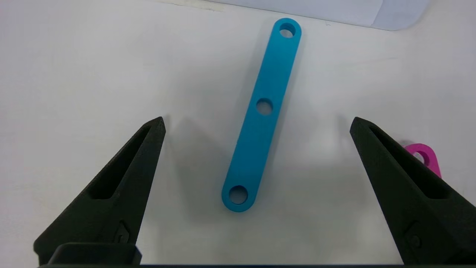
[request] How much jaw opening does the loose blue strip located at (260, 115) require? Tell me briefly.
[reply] 0.7 inches
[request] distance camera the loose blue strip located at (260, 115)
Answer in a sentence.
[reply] Its depth is about 5.5 inches.
